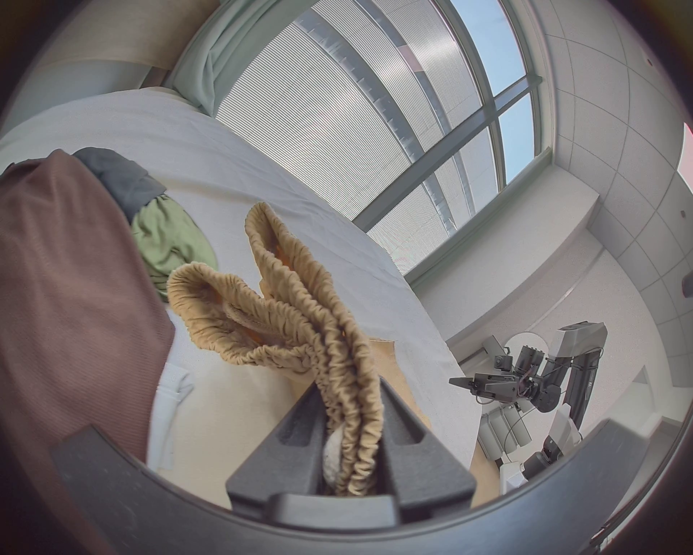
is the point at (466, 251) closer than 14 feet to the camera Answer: yes
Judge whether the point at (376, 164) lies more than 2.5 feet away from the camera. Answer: yes
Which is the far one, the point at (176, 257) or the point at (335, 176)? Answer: the point at (335, 176)
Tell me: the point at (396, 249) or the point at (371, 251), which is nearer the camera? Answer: the point at (371, 251)
